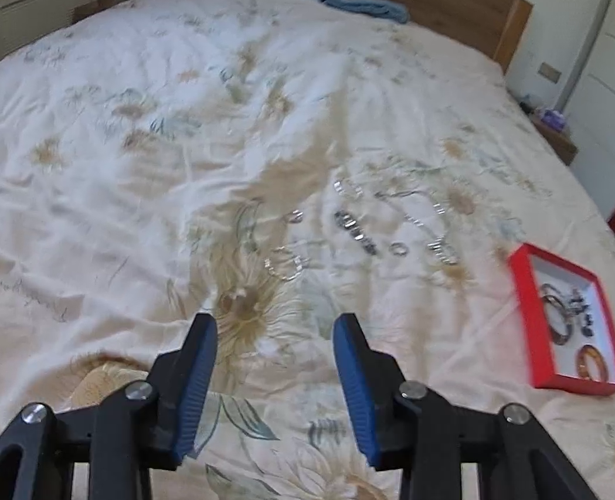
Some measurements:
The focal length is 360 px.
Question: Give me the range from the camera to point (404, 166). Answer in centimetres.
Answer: 56 centimetres

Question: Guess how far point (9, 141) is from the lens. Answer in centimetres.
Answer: 36 centimetres

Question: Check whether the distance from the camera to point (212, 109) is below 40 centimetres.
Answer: no

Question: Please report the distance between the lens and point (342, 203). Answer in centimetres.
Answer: 47 centimetres

